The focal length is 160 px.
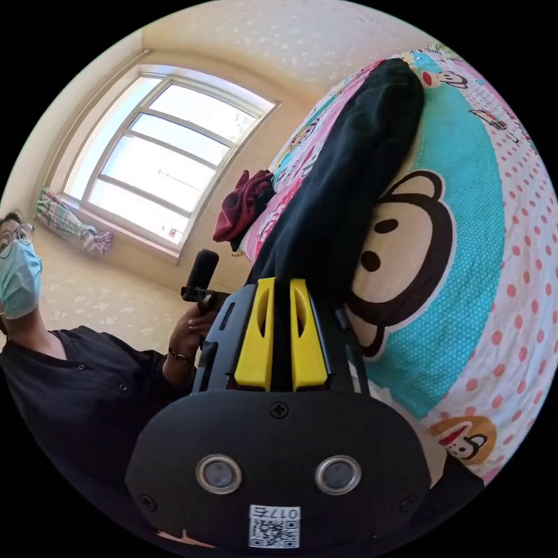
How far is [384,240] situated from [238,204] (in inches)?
20.21

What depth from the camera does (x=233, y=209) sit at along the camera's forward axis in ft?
1.672

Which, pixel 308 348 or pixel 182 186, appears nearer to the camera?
pixel 308 348

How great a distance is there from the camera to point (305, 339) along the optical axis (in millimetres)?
75

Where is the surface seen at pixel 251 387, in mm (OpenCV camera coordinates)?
(-12, 42, 58)

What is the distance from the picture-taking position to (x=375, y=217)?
0.126m

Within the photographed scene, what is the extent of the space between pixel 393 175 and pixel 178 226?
1579mm

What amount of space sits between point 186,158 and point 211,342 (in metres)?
1.719

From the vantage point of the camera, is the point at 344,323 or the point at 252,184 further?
the point at 252,184

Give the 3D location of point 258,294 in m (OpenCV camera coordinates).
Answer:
(-0.013, 0.006, 0.101)

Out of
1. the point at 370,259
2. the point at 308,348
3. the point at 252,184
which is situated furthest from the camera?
the point at 252,184

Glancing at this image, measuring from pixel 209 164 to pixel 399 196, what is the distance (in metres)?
1.603

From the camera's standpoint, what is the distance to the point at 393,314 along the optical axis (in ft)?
0.317

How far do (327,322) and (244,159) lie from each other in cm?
149.6

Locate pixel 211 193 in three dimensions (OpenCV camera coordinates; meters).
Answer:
(-0.558, -0.751, 1.136)

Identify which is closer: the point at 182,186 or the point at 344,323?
the point at 344,323

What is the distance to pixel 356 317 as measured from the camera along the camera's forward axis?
12.2 centimetres

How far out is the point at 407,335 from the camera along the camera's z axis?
0.278ft

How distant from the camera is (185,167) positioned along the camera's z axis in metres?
1.076

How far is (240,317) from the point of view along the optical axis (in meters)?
0.086

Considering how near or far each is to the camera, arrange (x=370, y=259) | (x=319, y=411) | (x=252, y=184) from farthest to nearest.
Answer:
(x=252, y=184), (x=370, y=259), (x=319, y=411)

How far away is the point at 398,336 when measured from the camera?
3.53 inches

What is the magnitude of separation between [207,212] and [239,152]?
578 millimetres
